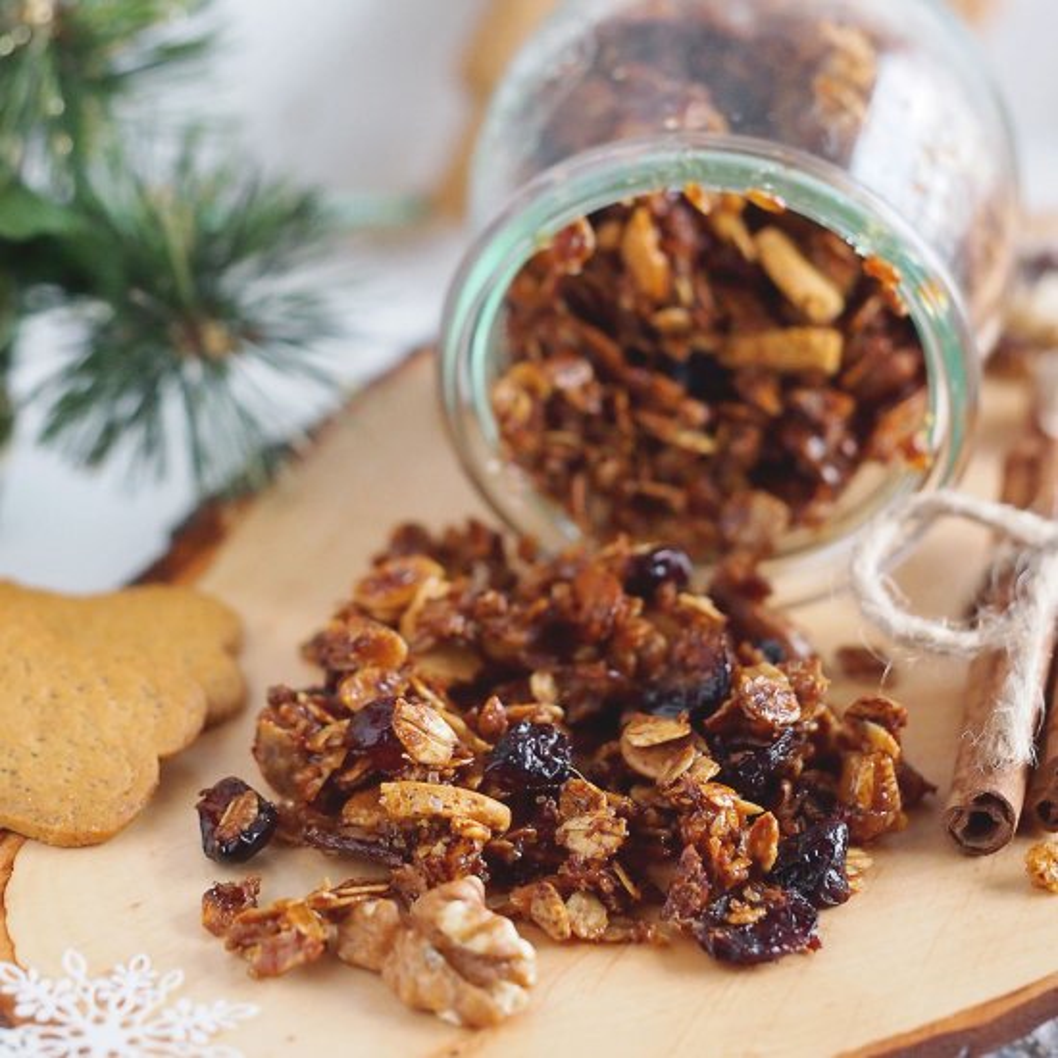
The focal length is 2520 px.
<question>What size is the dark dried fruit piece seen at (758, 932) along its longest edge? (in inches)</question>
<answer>0.8 in</answer>
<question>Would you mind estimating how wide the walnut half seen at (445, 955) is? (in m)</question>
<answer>0.021 m</answer>
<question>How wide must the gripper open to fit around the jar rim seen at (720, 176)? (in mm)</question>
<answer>96 mm</answer>
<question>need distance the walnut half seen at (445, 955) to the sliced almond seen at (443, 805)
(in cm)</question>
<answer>2.8 cm</answer>
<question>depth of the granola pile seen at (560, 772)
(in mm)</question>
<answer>420 mm</answer>
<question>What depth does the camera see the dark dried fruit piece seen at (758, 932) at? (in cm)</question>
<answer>40.3 cm</answer>
